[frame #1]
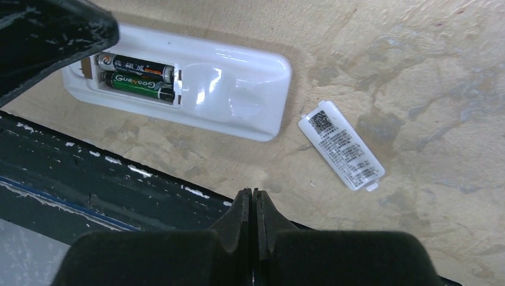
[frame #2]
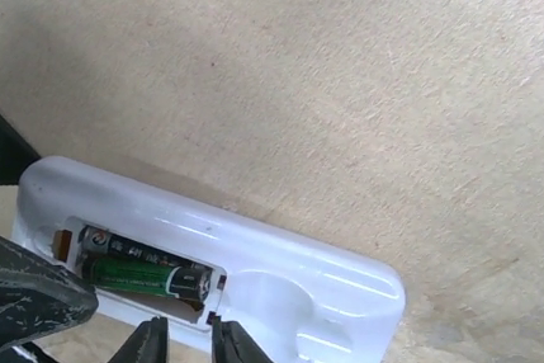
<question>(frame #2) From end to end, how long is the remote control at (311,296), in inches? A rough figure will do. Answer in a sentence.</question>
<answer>A ruler laid along the remote control at (311,296) would read about 5 in.</answer>
